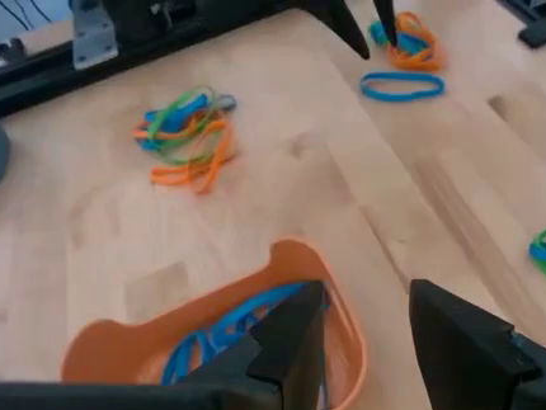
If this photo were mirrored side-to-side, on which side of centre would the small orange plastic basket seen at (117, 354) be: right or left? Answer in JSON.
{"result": "right"}
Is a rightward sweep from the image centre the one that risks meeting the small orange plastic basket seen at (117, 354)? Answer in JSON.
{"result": "no"}
